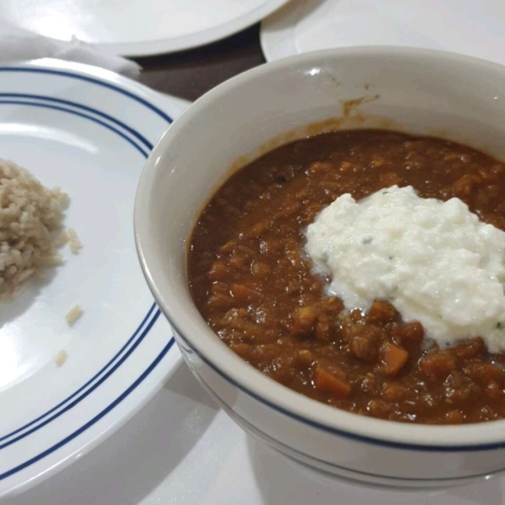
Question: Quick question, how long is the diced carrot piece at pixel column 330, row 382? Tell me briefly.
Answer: 1.2 cm, roughly.

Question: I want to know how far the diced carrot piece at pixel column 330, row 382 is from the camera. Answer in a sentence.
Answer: It's 26.6 cm away.

